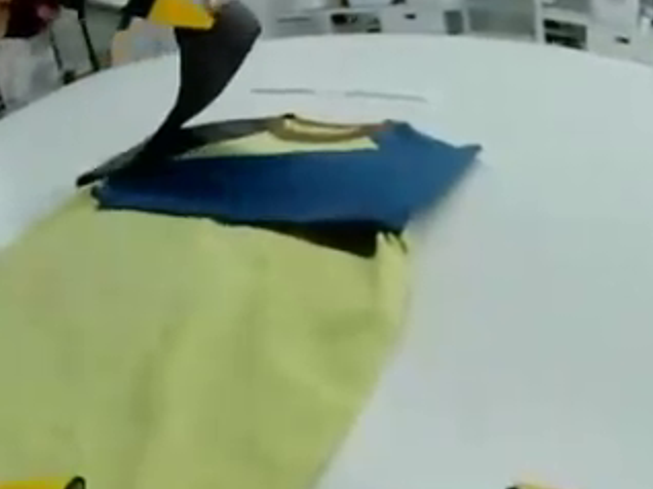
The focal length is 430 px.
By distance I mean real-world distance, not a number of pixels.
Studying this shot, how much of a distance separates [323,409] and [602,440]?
0.358ft

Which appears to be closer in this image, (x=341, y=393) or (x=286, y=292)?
(x=341, y=393)

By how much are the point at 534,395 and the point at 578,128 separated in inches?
13.54

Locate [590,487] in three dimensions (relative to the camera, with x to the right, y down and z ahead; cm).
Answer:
(9.3, 7.9, 11.1)

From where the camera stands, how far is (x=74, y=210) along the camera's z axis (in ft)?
1.165

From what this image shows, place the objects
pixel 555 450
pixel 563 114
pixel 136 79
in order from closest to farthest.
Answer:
pixel 555 450 < pixel 563 114 < pixel 136 79

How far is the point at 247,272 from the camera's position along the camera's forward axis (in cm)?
23.7

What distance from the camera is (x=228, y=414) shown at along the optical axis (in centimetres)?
15.8

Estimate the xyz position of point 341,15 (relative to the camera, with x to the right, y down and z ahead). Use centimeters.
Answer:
(12.4, -139.8, 240.2)

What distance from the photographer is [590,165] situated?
1.018 ft

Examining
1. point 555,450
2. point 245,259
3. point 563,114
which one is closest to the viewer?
point 555,450

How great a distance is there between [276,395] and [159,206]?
213 millimetres

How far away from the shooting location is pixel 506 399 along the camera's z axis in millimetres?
149

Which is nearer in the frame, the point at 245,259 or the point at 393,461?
the point at 393,461

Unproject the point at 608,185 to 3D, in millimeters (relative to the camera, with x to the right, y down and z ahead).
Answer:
(215, -48, 279)

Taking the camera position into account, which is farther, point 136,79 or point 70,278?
point 136,79

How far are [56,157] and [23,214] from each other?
0.209 meters

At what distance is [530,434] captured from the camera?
13.5 cm

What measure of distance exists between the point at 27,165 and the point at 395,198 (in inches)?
23.05

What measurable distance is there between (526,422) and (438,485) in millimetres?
42

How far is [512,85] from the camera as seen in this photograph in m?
0.531

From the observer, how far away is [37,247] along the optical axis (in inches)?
12.00

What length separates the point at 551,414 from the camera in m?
0.140
